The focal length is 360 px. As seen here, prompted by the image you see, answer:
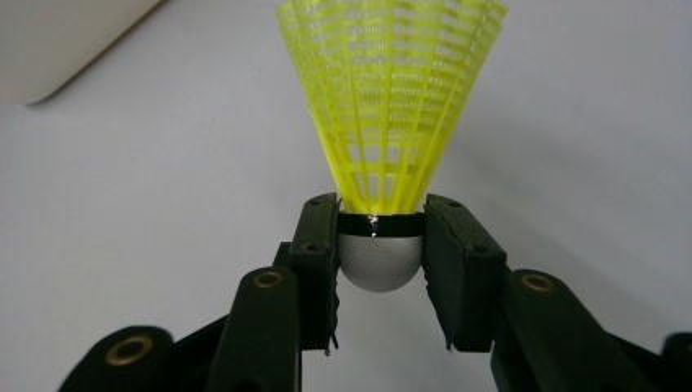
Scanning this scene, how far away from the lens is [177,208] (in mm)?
210

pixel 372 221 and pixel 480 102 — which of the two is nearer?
pixel 372 221

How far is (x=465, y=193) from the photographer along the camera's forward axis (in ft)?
0.582

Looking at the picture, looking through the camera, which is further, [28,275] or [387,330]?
[28,275]

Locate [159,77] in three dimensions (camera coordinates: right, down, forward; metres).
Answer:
(-0.133, -0.086, 0.253)

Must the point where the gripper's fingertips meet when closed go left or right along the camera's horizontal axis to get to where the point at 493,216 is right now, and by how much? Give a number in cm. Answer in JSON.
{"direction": "right", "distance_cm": 6.3}

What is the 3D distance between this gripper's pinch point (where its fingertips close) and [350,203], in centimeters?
3.4

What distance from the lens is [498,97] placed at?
0.193 m

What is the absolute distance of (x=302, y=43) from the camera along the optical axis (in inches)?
2.78

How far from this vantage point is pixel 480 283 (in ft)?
0.220

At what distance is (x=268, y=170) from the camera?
206mm

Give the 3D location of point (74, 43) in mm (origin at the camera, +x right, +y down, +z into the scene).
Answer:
(-193, -110, 251)

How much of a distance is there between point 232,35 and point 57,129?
0.479 ft

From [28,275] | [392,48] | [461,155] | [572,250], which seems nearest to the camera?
[392,48]

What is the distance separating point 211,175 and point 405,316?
13.7 centimetres

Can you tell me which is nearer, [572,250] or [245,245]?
[572,250]

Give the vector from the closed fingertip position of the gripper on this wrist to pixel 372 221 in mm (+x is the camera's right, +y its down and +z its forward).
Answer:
(-3, -3, -33)

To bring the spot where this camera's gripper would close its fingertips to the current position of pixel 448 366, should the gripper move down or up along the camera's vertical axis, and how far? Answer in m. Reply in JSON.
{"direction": "down", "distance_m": 0.064}

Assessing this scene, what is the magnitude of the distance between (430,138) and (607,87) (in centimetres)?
16.9

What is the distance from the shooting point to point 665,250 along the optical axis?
15.0 centimetres

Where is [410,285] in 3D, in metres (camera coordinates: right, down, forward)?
(0.031, 0.041, 0.166)

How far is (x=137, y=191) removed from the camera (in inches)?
8.71

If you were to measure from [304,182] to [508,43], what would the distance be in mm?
142

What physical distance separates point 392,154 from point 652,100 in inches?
7.14

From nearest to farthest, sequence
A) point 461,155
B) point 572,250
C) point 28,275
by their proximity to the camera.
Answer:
point 572,250 < point 461,155 < point 28,275

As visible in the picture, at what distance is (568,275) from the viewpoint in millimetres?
154

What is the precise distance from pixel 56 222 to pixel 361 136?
248mm
